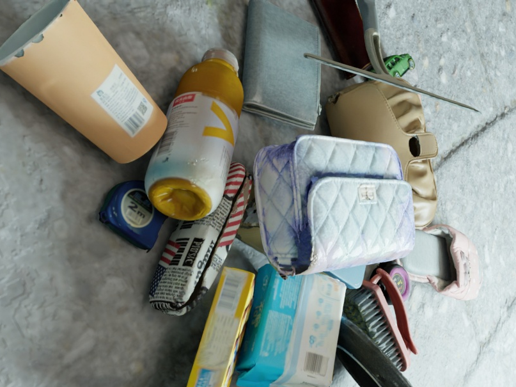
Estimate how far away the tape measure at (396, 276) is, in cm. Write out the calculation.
Endpoints: (380, 263), (408, 298)
Actual size ~ 6.1 cm
Apparent size = sqrt((408 - 380)**2 + (298 - 263)**2) = 45 px
Focal length ~ 590 px
Distance from the camera = focal length * actual size / apparent size = 590 * 6.1 / 45 = 80.0 cm
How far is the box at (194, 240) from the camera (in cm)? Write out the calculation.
Endpoints: (234, 162), (168, 314)
Actual size ~ 15.7 cm
Apparent size = sqrt((234 - 168)**2 + (314 - 162)**2) = 166 px
Distance from the camera = focal length * actual size / apparent size = 590 * 15.7 / 166 = 55.8 cm
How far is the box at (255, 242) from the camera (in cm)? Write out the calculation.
Endpoints: (244, 212), (360, 286)
Actual size ~ 15.7 cm
Apparent size = sqrt((360 - 244)**2 + (286 - 212)**2) = 138 px
Distance from the camera = focal length * actual size / apparent size = 590 * 15.7 / 138 = 67.1 cm
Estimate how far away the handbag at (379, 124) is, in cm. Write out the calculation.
Endpoints: (329, 97), (436, 212)
Actual size ~ 20.4 cm
Apparent size = sqrt((436 - 329)**2 + (212 - 97)**2) = 157 px
Distance from the camera = focal length * actual size / apparent size = 590 * 20.4 / 157 = 76.7 cm
